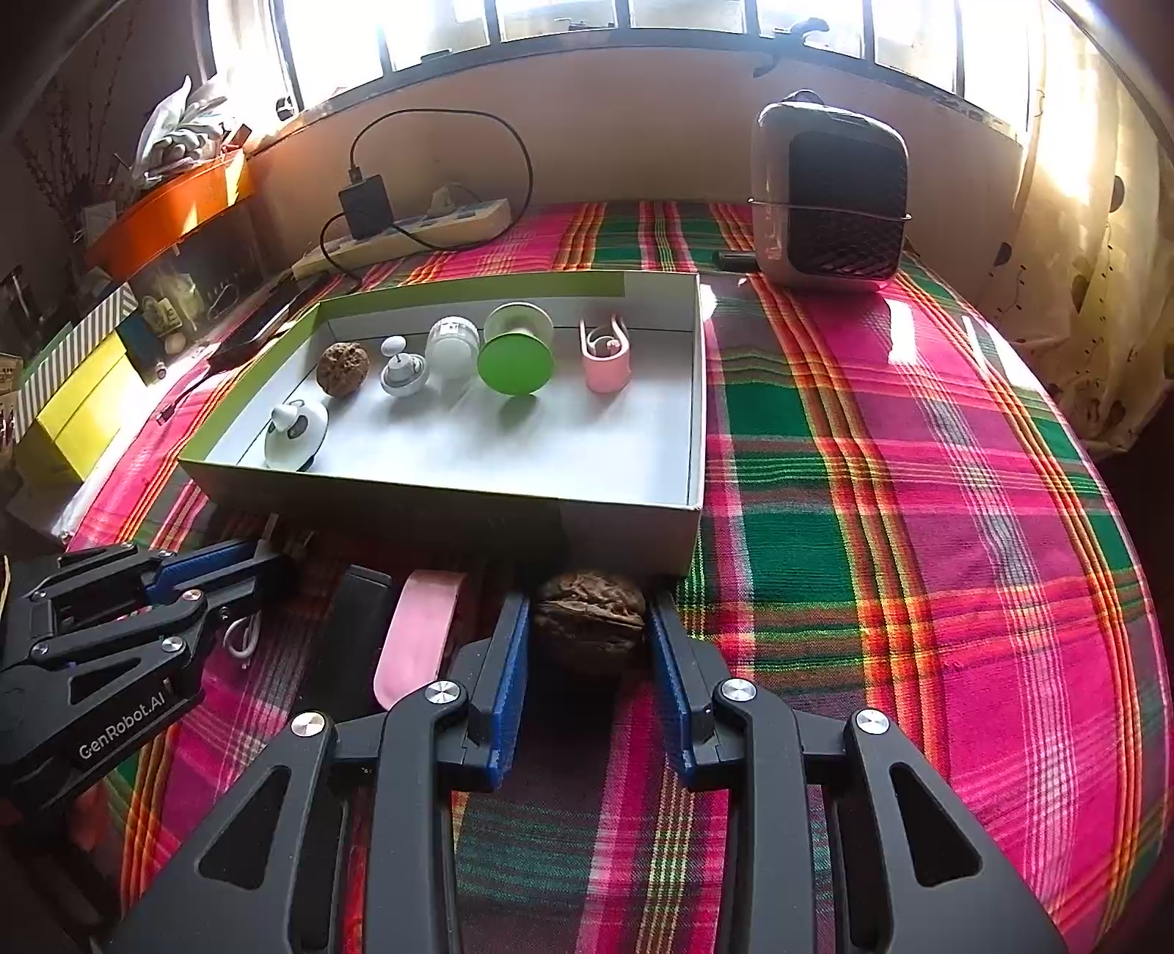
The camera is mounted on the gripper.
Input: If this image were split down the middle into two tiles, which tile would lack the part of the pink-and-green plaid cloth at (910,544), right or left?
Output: left
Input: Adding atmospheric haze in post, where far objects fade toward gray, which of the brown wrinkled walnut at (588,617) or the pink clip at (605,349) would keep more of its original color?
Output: the brown wrinkled walnut
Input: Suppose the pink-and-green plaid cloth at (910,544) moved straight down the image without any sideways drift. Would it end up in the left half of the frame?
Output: no
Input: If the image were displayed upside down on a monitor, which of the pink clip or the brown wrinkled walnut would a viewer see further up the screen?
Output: the brown wrinkled walnut
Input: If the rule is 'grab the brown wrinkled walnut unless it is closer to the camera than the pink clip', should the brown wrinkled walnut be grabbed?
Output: no
